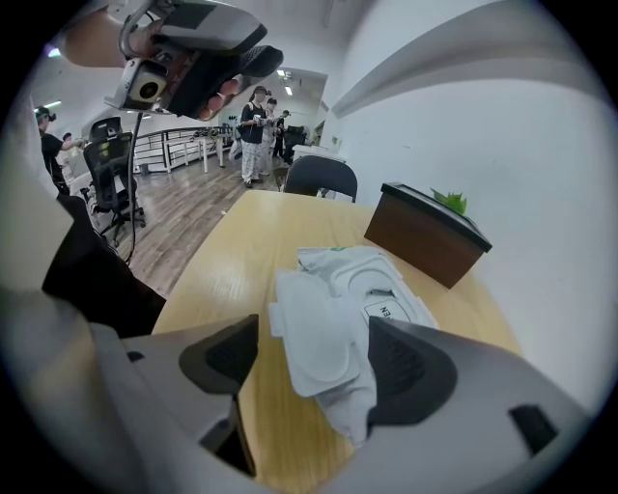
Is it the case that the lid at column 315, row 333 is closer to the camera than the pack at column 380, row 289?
yes
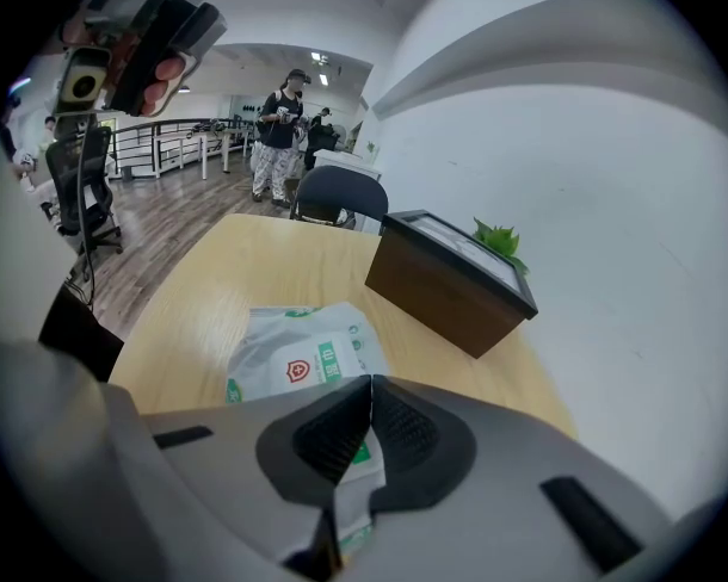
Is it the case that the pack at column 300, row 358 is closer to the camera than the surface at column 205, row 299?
yes
